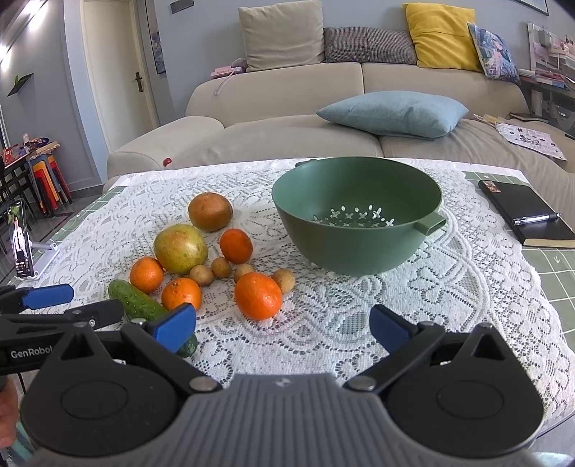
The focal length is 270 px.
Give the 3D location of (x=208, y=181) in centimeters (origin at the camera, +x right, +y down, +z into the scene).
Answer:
(-17.6, -14.3, 60.5)

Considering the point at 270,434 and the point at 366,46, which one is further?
the point at 366,46

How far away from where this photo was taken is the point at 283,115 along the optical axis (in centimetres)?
124.5

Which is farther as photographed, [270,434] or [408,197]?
[408,197]

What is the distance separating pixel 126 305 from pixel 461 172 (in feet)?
2.141

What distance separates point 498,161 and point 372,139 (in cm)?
39.9

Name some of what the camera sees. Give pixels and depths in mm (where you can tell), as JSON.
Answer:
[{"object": "pen", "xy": [535, 220]}, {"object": "green colander bowl", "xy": [360, 247], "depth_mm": 234}]

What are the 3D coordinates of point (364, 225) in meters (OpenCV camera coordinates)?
(0.114, -0.024, 0.369)

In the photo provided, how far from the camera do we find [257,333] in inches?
9.68

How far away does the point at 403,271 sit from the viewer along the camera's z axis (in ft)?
0.928

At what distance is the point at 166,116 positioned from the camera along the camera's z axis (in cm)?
262.8

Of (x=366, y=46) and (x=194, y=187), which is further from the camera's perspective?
(x=366, y=46)

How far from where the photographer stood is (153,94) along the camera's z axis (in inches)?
98.86

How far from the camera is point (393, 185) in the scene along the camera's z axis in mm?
347

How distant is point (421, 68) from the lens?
39.81 inches

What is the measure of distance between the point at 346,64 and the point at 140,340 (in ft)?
4.722

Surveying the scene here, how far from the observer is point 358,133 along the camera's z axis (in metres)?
0.785

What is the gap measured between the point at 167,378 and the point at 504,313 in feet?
0.982
